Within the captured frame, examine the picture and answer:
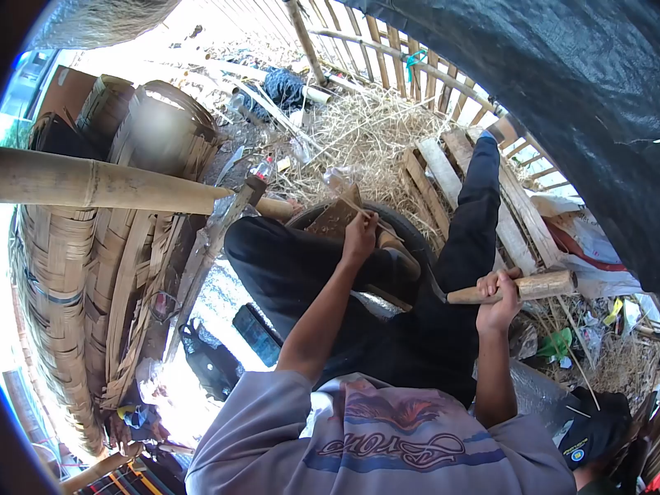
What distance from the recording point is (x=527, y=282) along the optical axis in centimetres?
27.0

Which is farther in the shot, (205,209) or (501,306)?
(205,209)

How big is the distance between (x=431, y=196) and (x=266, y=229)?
580 millimetres

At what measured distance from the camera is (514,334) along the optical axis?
876 millimetres

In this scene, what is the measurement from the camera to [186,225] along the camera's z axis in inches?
29.94

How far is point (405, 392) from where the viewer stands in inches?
12.59

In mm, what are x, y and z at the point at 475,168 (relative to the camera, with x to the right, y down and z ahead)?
(440, -245, 655)

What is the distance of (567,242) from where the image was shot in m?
0.682

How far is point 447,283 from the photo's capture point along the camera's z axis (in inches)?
18.57

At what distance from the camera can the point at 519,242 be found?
2.203 ft

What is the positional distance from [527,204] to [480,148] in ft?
0.906

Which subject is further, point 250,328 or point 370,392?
point 250,328

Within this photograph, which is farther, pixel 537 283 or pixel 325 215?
pixel 325 215

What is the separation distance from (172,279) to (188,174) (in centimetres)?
39.9

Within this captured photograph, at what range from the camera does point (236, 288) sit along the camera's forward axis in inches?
26.49

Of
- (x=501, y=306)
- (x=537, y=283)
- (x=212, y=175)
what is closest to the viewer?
(x=537, y=283)

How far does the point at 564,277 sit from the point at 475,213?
0.305 metres

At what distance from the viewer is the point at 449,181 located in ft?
2.453

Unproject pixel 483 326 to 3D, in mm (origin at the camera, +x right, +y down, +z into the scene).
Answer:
(241, 130, 338)

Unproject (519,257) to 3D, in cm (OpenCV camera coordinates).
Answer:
(61.1, 3.7, 65.7)

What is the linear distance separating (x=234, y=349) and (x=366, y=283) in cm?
43.7

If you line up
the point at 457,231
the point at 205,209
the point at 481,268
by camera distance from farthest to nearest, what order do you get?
the point at 205,209, the point at 457,231, the point at 481,268

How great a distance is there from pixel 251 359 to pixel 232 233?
0.396 metres
